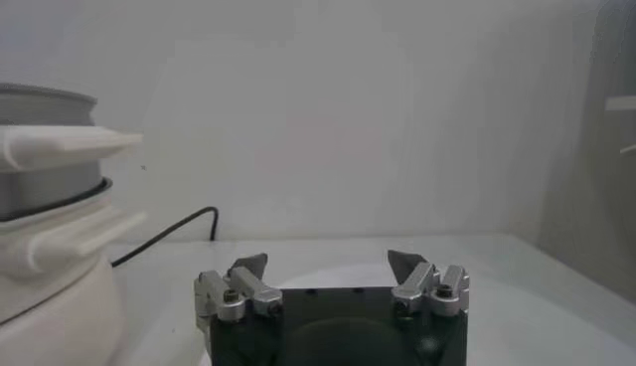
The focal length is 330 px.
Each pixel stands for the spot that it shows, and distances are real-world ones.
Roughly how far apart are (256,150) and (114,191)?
0.252 meters

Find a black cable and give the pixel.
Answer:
[162,236]

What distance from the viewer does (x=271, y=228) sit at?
570 mm

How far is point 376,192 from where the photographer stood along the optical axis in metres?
0.562

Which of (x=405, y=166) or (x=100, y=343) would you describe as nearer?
(x=100, y=343)

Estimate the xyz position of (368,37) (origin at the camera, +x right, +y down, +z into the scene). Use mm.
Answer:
(72, -233, 512)

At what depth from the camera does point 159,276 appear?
17.25 inches

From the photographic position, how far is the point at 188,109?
52.7 centimetres

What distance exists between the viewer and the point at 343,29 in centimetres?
50.7

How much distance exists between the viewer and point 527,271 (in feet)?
1.394

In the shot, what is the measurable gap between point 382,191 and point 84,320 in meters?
0.434

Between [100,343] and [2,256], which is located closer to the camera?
[2,256]

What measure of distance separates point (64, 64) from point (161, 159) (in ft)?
0.657

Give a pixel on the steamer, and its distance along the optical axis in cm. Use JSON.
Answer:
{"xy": [50, 178], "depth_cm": 21.3}

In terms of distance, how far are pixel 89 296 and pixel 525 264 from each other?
0.495 m

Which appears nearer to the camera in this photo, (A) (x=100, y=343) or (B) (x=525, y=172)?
(A) (x=100, y=343)

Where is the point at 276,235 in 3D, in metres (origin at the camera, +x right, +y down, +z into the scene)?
(-0.078, 0.084, 0.574)

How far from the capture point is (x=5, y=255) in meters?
0.179

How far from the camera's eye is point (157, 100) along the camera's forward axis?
0.522m
